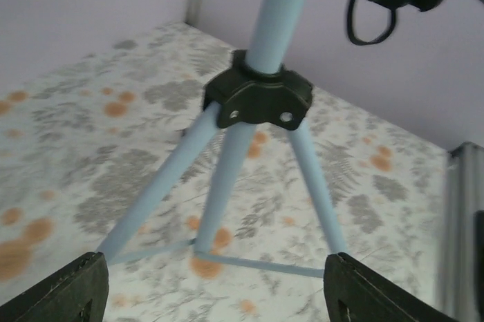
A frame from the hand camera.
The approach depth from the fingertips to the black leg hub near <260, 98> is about 0.10 metres.
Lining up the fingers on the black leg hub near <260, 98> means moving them 0.02 metres to the right and 0.03 metres up.
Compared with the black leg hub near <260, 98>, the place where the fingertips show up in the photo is lower.
